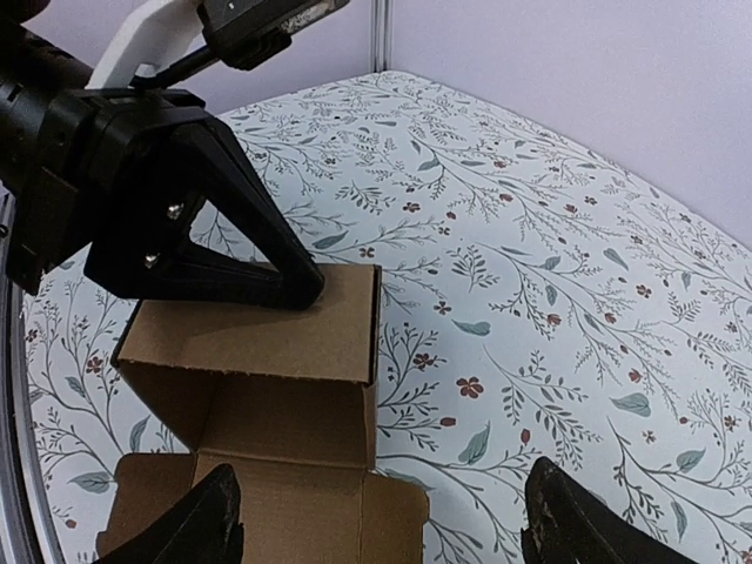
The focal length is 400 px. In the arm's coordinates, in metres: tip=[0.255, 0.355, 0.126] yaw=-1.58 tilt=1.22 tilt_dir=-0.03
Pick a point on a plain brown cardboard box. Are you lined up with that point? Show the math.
Plain brown cardboard box: pixel (264, 390)
Going straight down, the gripper lands at: (369, 544)
Error right in the image ≈ -0.065 m
Error up in the image ≈ 0.091 m
Image right, in the arm's axes = (cos(yaw), sin(yaw)) = (cos(-1.58), sin(-1.58)) = (-0.009, -1.000)
Image up, in the arm's axes = (-sin(yaw), cos(yaw)) = (1.000, -0.009)
Move = error right · image right + error up · image up = -0.065 · (-0.009, -1.000) + 0.091 · (1.000, -0.009) = (0.092, 0.064) m
Target = tip + move = (0.255, 0.355) + (0.092, 0.064) = (0.347, 0.419) m
Length of the move = √(0.092² + 0.064²) = 0.112 m
Lined up (within 0.02 m)? 0.112 ≥ 0.02, so no
